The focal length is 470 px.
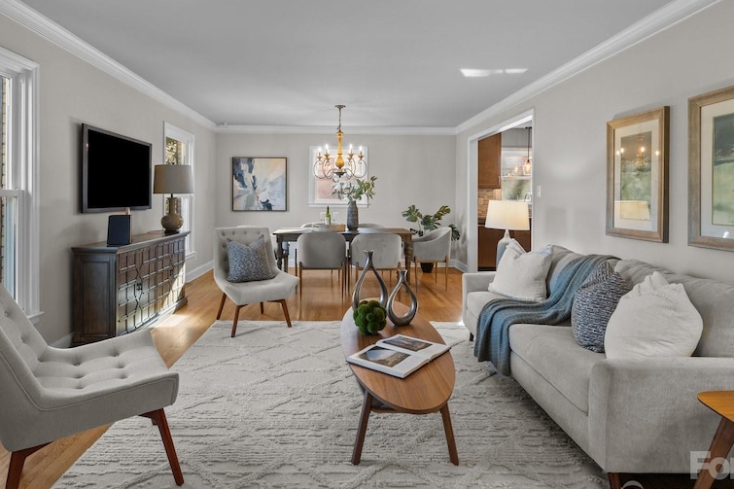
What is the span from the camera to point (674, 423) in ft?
6.40

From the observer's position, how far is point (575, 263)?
341 cm

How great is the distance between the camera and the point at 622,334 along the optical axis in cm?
227

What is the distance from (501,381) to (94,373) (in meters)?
2.40

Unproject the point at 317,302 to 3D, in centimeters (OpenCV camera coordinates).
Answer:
(-57, 65, 535)

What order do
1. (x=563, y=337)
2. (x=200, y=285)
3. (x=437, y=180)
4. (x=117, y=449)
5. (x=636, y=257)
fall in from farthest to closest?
1. (x=437, y=180)
2. (x=200, y=285)
3. (x=636, y=257)
4. (x=563, y=337)
5. (x=117, y=449)

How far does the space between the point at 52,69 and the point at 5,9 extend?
1.99 feet

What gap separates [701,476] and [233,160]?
7148 millimetres

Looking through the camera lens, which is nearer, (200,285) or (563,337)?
(563,337)

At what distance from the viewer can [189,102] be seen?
578 centimetres

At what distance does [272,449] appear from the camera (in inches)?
91.5

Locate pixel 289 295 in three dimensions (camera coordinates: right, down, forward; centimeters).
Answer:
(-72, 45, 432)

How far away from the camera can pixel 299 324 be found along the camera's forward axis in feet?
14.7

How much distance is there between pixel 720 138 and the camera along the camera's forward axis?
2.60 metres

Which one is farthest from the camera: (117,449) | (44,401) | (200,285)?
(200,285)

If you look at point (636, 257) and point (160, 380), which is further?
point (636, 257)

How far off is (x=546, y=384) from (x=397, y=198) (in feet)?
18.5

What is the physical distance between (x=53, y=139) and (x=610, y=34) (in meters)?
4.14

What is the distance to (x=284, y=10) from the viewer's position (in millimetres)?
2880

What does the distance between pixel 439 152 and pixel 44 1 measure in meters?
6.08

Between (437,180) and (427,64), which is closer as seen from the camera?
(427,64)

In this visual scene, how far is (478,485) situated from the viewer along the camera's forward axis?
2.09 meters

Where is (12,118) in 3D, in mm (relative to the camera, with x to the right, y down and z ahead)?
(-2371, -847, 2996)
